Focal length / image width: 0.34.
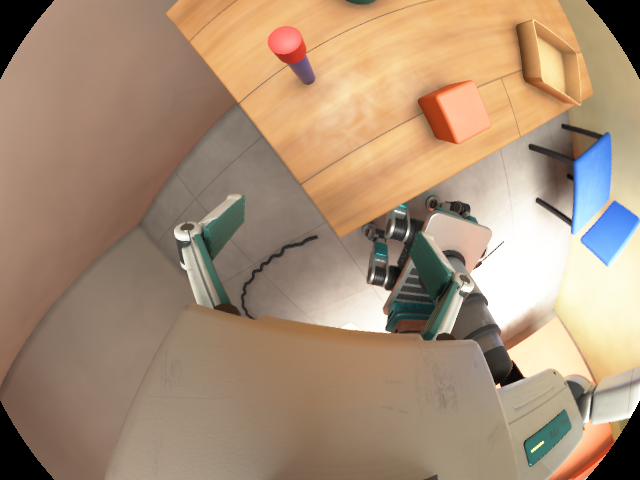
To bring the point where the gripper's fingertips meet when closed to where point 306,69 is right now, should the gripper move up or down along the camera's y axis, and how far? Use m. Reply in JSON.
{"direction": "up", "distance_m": 0.141}

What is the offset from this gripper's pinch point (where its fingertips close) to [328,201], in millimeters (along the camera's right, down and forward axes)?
(2, -41, 120)

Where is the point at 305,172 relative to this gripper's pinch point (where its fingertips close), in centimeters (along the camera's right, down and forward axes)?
(-2.9, -7.6, 10.1)

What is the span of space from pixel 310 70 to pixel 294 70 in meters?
0.027

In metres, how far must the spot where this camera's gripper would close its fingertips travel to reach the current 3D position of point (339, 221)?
0.137

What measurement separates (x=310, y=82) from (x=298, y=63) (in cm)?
9.0

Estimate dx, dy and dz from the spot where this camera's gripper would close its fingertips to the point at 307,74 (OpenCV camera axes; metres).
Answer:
(-0.022, -0.149, -0.005)

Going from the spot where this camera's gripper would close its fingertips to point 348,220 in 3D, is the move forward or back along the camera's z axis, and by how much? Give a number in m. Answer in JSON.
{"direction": "forward", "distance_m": 0.133}

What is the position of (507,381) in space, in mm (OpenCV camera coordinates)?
(491, 370, 322)

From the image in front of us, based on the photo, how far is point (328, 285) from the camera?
1.506 m

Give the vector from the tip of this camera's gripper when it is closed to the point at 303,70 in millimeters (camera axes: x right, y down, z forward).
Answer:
(-24, -138, -22)

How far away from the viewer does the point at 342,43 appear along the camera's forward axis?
0.181 metres

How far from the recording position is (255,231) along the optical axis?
1.310 meters

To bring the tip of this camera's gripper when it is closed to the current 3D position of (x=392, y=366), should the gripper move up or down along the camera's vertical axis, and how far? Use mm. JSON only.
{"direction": "down", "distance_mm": 44}

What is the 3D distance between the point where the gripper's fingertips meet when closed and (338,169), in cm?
12.5

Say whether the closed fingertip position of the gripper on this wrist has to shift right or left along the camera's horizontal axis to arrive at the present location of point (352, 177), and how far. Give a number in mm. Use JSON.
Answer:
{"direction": "right", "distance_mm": 33}

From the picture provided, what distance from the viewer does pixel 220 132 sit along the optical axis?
0.997 m

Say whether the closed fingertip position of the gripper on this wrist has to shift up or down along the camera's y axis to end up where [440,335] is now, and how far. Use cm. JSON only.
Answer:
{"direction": "down", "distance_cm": 4.5}

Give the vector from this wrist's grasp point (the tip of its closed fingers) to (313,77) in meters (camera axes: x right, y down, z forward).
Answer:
(-0.017, -0.170, 0.022)
